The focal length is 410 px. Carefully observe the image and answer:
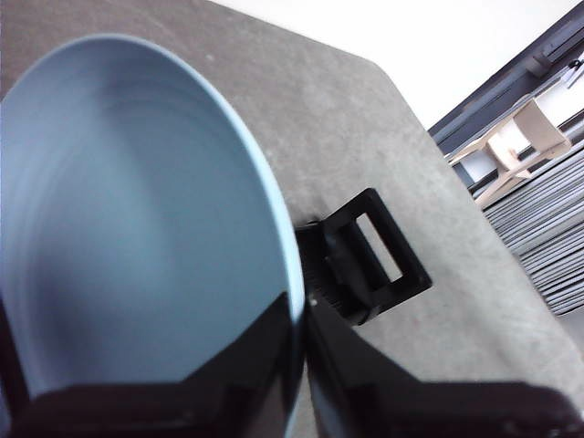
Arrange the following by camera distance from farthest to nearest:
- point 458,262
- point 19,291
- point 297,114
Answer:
point 458,262 > point 297,114 > point 19,291

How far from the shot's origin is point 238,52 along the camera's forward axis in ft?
1.991

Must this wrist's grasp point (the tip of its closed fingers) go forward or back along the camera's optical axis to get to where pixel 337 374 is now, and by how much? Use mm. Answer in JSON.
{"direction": "back", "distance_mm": 42}

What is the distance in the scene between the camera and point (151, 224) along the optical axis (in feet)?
0.576

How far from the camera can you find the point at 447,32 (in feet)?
3.359

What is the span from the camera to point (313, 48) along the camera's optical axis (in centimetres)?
80.4

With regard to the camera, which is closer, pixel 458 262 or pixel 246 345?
pixel 246 345

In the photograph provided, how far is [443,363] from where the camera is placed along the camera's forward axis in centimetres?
50.7

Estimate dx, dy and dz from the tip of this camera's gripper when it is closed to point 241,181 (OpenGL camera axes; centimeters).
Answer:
(-2.1, 4.3, -2.1)

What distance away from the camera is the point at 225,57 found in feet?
1.893

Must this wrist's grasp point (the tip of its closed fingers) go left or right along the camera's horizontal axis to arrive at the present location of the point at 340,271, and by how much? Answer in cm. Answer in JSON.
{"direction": "right", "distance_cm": 4.5}

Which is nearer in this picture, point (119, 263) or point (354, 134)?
point (119, 263)

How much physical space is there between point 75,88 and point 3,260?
96 millimetres

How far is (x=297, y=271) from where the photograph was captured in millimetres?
118

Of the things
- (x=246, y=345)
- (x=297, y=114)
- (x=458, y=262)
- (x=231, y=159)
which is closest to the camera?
(x=246, y=345)

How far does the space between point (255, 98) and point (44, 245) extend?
0.413 m

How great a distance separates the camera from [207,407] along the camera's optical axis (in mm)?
53

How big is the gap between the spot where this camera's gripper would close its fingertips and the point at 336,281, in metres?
0.334

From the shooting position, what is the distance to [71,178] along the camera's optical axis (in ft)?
0.644

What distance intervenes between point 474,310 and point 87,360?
0.579 metres

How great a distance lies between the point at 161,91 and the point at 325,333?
0.374 feet

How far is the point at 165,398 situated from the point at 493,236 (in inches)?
35.89

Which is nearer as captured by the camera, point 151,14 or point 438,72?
point 151,14

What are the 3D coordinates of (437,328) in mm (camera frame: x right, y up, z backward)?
(182, -142, -545)

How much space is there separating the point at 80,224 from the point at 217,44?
1.507 feet

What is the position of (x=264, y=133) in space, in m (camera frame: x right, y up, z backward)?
(-0.045, 0.112, -0.539)

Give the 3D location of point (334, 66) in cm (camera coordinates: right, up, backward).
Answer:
(7.1, 30.6, -82.7)
